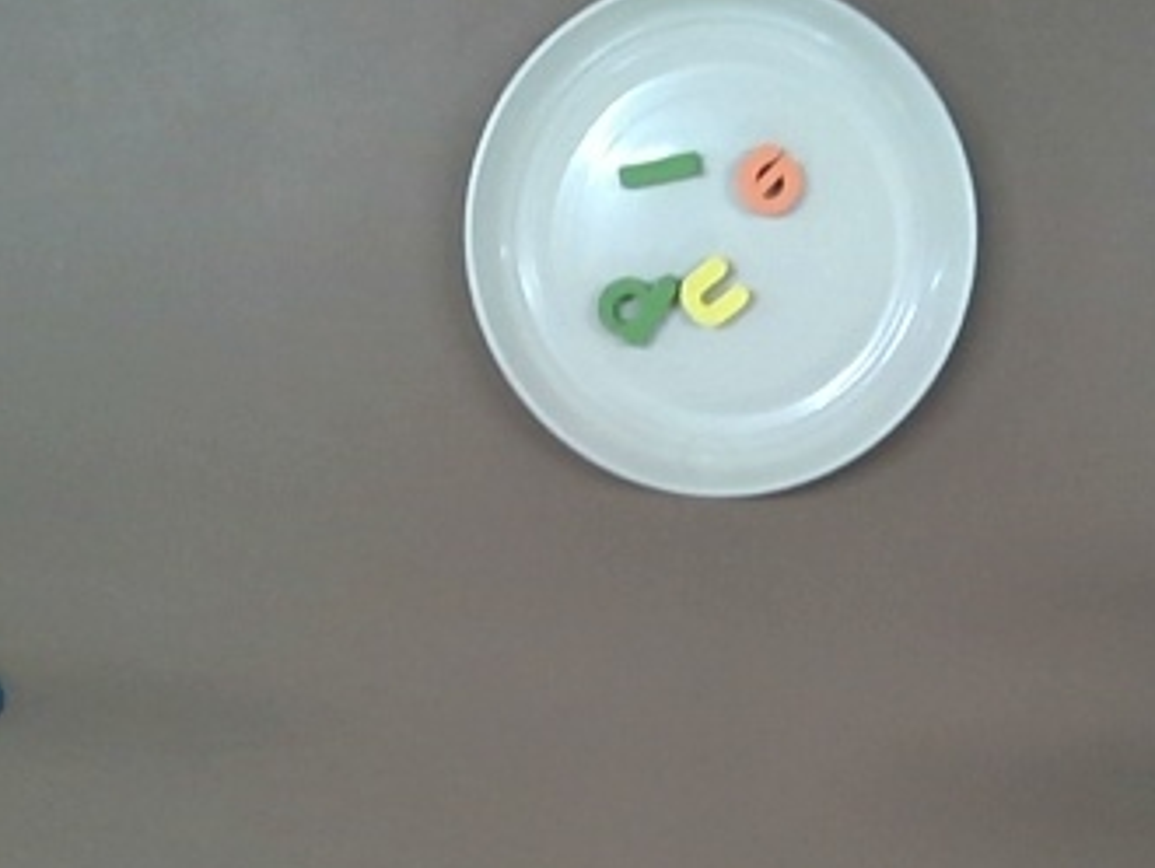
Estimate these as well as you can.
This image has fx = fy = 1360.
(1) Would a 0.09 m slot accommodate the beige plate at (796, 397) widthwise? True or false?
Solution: false
